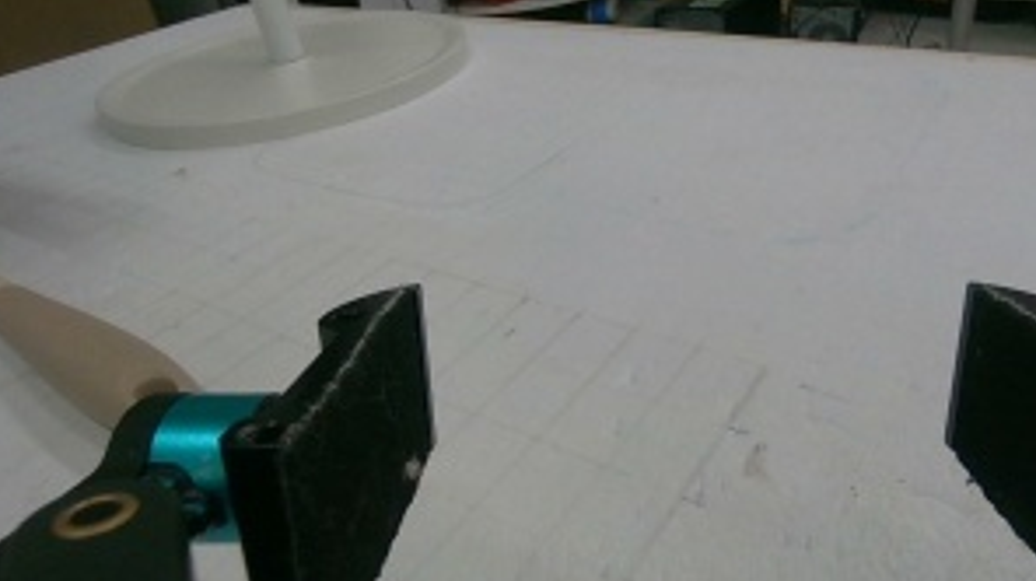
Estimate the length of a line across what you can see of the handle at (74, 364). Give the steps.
Real span ~ 2.1 cm
Endpoints: (57, 390), (102, 323)
Apparent span = sqrt((102 - 57)**2 + (390 - 323)**2) = 81 px
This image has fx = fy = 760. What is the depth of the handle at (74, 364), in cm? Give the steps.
Depth = focal length * real span / apparent span = 760 * 2.1 / 81 = 19.7 cm
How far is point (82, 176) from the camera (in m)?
0.355
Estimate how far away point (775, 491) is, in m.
0.164
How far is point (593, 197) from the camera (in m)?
0.286
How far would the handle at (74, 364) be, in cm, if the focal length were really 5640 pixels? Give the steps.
Depth = focal length * real span / apparent span = 5640 * 2.1 / 81 = 146.2 cm
